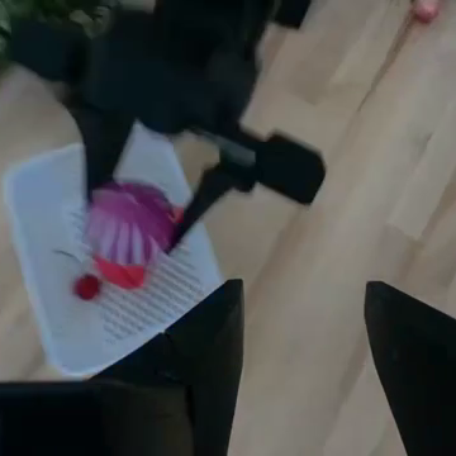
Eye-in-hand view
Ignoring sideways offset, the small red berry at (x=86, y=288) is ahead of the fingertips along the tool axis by 26.3 centimeters.
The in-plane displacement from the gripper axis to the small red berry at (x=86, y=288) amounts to 18.9 centimeters to the left and 13.4 centimeters down.
